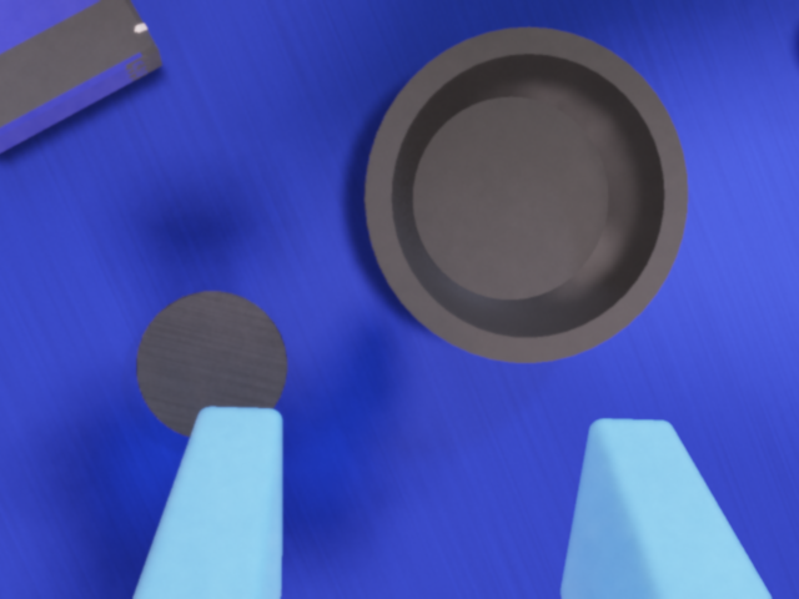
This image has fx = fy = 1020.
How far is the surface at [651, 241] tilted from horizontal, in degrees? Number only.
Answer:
78
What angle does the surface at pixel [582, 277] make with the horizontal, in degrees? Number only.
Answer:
44
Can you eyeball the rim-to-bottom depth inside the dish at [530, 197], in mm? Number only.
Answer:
9
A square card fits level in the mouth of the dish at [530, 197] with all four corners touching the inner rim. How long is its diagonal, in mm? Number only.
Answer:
43
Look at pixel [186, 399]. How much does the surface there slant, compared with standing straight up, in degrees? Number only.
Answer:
90
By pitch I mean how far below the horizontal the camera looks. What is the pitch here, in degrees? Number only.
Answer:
78
